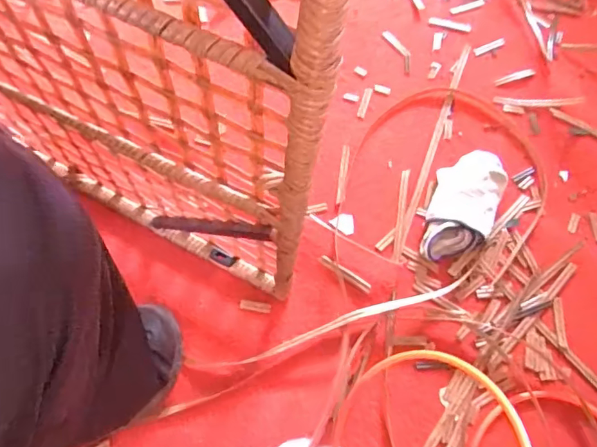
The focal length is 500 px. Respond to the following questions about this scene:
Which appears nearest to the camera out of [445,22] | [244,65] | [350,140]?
[244,65]

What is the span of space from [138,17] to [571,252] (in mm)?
651

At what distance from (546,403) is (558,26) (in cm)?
62.2

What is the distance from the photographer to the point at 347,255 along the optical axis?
0.672m

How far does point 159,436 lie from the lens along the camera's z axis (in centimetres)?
58.7

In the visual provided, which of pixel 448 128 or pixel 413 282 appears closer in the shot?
pixel 413 282

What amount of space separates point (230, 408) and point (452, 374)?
0.278 metres

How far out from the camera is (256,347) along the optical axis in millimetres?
632

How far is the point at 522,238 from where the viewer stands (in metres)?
0.699

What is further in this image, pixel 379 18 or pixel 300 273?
pixel 379 18

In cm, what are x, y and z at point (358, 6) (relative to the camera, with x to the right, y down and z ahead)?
(10.4, -38.0, 87.1)

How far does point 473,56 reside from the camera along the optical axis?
0.832 metres

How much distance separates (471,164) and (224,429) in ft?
1.582

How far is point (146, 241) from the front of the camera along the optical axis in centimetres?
67.3

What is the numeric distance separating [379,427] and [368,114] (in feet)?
1.495

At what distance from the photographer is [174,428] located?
589mm

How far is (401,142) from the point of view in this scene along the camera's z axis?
2.489 feet

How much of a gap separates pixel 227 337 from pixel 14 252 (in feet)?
1.479

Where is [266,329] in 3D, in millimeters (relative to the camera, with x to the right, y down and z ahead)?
(-42, 138, 650)

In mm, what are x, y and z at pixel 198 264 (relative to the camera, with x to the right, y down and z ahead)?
(-133, 54, 662)

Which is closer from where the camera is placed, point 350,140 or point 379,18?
point 350,140

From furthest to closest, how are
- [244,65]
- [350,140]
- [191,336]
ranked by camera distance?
[350,140] → [191,336] → [244,65]

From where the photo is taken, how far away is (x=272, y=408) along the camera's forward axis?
600mm
